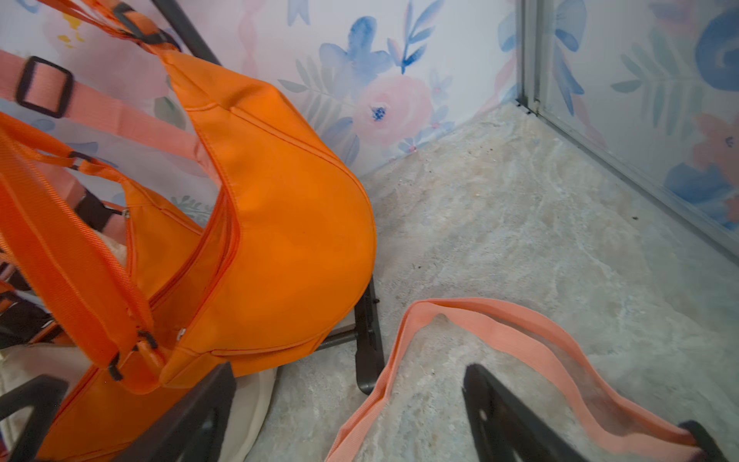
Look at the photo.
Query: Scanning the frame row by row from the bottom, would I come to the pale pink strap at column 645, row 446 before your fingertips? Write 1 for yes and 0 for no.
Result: 1
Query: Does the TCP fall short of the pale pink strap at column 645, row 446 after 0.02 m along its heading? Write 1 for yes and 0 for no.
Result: 1
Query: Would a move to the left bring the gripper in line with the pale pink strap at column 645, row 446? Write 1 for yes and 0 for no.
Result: 0
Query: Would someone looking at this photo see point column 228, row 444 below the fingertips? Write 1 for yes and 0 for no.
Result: 1
